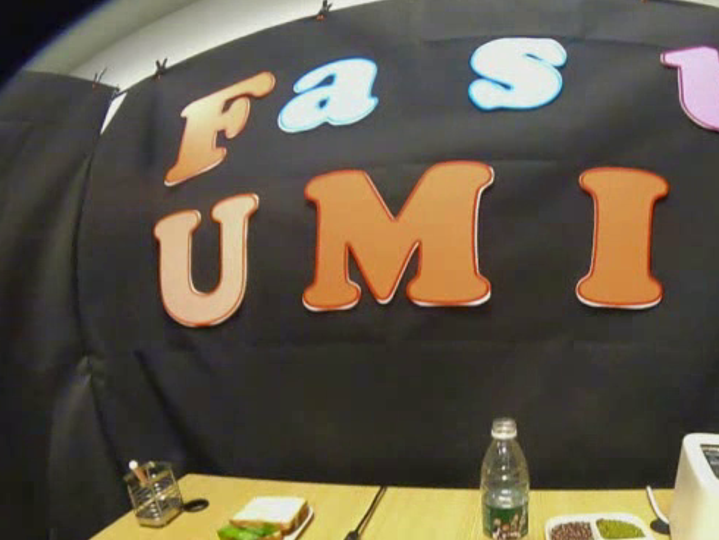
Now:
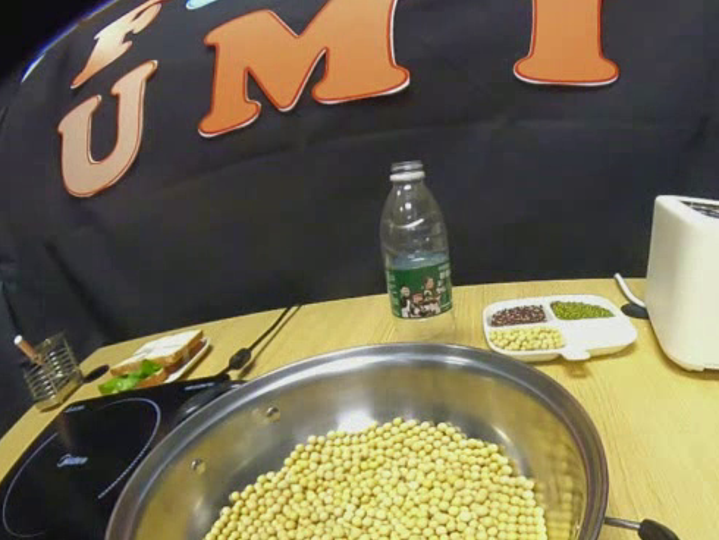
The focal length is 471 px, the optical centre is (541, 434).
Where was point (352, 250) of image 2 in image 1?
[434, 448]
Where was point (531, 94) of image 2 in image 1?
[589, 316]
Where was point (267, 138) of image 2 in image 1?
[365, 326]
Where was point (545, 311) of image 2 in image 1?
[592, 529]
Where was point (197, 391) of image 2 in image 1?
out of view
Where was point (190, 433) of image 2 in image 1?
out of view
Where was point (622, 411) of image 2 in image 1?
out of view
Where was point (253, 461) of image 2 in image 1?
out of view
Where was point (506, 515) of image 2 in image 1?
out of view
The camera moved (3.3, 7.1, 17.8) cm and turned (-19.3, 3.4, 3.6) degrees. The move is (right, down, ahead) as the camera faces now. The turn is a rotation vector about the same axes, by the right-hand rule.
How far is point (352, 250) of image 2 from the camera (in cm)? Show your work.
Match in image 1: (434, 448)
Lens distortion: too large to triangulate
Depth by eye: about 64.0 cm
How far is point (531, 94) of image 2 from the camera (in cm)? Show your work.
Match in image 1: (589, 316)
Lens distortion: too large to triangulate
Depth by eye: about 51.9 cm
